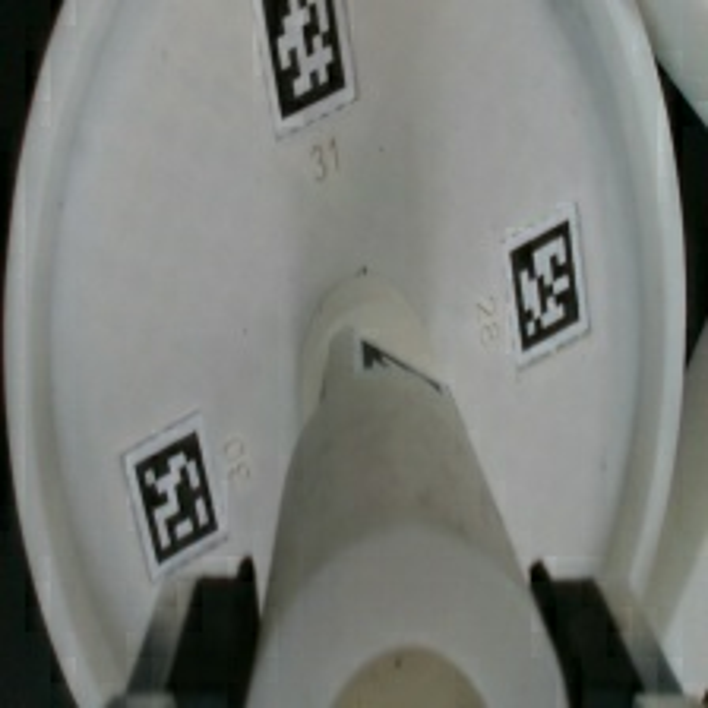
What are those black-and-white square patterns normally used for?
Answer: Helping cameras track position and identity
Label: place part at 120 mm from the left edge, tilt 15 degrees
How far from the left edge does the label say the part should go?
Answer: The label says it should go 120 mm from the left edge.
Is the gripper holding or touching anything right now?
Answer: The pale, rounded post sits between the dark gripper fingers, but it's hard to tell whether they are actually touching it.
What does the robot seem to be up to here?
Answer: It seems to be working with a pale post that stands in the middle of a round, marker-covered white piece.
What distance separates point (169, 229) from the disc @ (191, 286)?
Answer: 0.011 m
